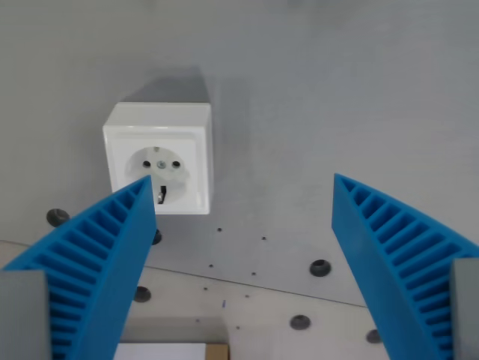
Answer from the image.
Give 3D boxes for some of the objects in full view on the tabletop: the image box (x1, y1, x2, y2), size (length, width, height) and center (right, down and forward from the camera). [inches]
- white power socket: [103, 102, 213, 214]; [2.5, 2.3, 2.0]; [-1.9, -0.7, 11.9] in

